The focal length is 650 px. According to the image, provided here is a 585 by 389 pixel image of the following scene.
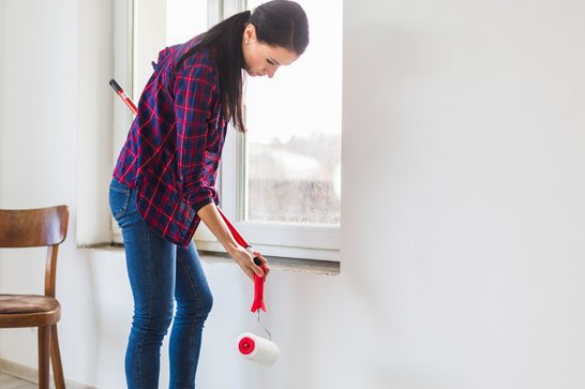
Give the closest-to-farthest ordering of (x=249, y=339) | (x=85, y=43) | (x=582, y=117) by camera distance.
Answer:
(x=582, y=117), (x=249, y=339), (x=85, y=43)

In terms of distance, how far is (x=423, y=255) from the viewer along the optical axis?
1.64 metres

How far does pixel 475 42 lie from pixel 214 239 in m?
1.20

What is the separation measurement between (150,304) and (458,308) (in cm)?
80

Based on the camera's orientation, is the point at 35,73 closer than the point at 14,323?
No

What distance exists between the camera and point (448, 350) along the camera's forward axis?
1.59 m

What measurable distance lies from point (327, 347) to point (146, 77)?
4.67 ft

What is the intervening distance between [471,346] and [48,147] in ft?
6.40

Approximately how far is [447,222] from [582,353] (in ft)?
1.39

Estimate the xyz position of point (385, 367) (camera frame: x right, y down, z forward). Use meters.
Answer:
(0.24, 0.45, 1.70)

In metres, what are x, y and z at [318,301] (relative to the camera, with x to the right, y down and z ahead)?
(0.07, 0.30, 1.85)

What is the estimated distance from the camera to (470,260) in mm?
1564

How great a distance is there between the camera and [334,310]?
181cm

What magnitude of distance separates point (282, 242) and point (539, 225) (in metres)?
0.88

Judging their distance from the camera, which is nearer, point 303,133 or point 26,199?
point 303,133

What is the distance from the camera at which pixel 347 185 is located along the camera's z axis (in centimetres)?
179

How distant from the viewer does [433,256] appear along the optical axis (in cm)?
163

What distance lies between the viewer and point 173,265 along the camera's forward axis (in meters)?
1.80

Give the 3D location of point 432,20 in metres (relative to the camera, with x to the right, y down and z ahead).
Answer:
(0.35, -0.44, 1.63)

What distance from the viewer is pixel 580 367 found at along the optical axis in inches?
55.3

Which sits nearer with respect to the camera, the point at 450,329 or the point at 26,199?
the point at 450,329

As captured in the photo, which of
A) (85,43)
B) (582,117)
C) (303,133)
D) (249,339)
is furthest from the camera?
(85,43)

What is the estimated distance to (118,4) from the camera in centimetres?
270
